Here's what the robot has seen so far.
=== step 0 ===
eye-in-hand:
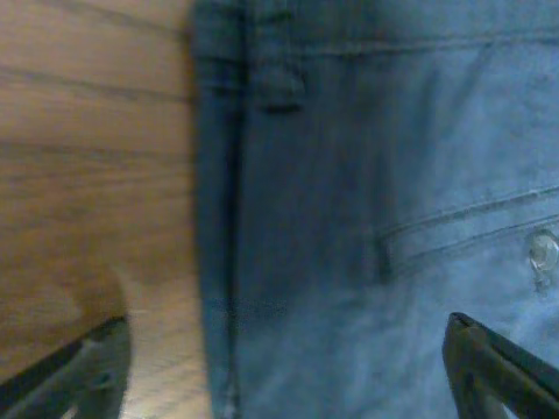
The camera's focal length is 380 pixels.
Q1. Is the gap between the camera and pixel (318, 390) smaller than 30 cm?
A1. yes

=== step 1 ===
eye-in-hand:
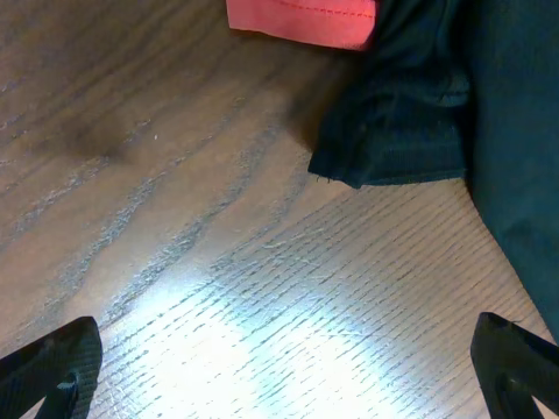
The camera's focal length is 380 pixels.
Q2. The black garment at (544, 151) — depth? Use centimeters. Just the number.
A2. 16.0

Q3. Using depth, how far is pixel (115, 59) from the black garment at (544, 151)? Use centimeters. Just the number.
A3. 18.0

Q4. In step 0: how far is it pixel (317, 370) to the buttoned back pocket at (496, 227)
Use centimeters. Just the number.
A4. 10.7

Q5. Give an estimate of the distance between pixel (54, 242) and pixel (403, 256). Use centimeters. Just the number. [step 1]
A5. 15.4

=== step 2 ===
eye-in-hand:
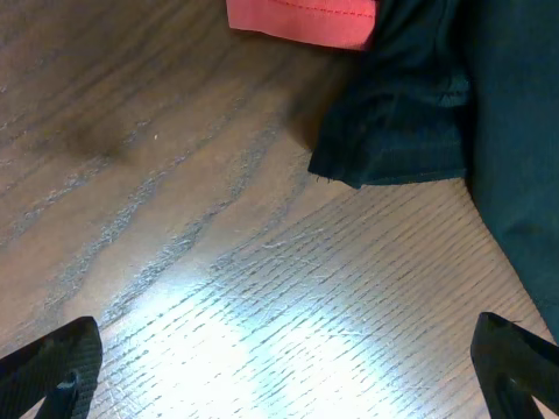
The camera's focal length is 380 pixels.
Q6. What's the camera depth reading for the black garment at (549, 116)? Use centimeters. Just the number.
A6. 15.1

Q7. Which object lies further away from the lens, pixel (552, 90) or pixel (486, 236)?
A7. pixel (486, 236)

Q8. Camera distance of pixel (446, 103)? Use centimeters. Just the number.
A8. 14.7

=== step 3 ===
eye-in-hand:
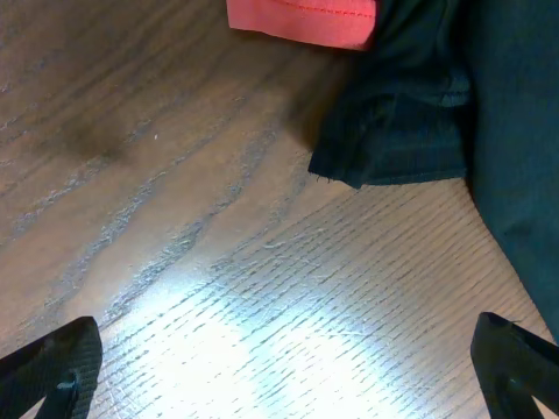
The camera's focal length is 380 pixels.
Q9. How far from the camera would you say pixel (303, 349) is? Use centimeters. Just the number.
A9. 18.2

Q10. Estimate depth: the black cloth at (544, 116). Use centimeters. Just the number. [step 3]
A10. 15.1

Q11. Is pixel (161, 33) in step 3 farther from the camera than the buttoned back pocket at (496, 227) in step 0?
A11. no

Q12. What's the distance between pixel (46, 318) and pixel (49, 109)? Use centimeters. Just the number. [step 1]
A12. 8.6

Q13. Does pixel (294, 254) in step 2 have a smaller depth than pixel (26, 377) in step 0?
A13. no

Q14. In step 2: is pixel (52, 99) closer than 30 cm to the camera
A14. yes

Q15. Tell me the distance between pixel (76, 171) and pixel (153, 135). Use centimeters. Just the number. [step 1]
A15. 3.3

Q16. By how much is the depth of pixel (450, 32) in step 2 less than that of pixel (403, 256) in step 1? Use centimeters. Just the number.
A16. 4.2

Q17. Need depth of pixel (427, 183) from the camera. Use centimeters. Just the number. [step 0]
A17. 14.9

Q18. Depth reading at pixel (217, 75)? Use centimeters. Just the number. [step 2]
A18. 15.0

